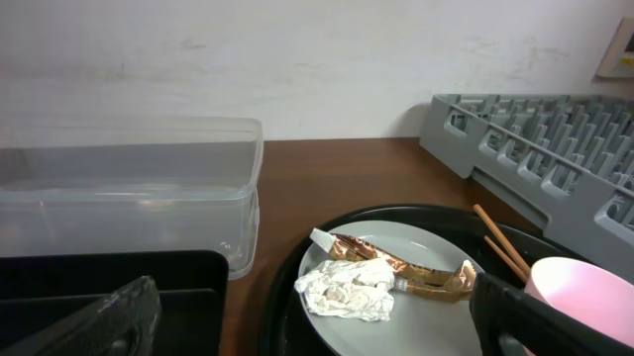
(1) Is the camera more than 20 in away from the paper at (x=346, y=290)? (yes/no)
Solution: No.
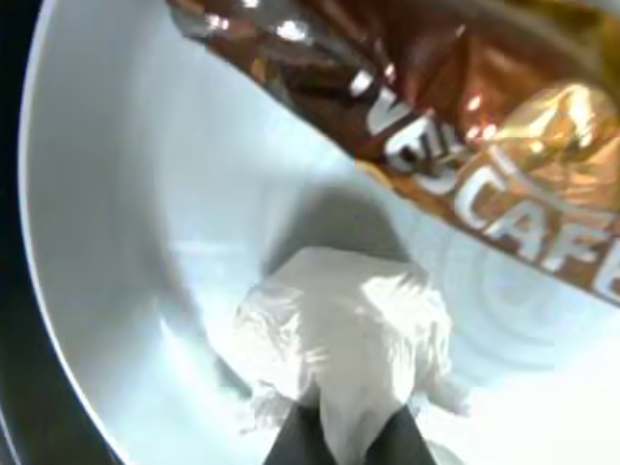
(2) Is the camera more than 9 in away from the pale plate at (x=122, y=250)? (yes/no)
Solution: No.
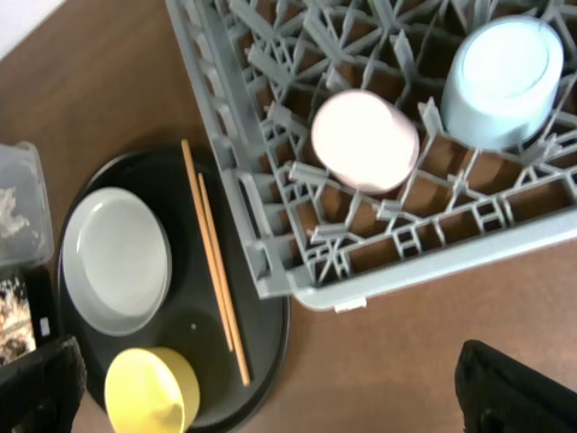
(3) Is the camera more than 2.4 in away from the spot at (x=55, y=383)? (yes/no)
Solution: Yes.
